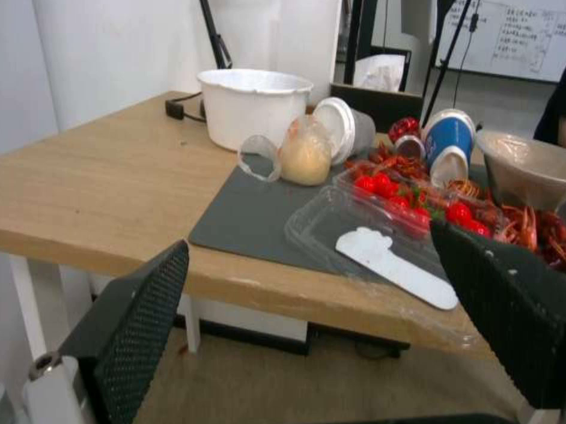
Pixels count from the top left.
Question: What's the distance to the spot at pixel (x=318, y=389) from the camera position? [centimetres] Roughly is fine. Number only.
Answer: 104

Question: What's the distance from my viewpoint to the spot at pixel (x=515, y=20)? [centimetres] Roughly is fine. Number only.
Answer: 218

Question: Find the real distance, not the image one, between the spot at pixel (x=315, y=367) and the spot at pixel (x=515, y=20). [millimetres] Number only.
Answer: 2471

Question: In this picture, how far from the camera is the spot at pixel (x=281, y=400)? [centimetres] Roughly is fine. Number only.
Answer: 100

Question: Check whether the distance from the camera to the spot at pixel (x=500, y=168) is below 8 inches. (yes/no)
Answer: no

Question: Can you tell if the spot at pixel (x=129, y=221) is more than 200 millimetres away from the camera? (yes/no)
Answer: yes

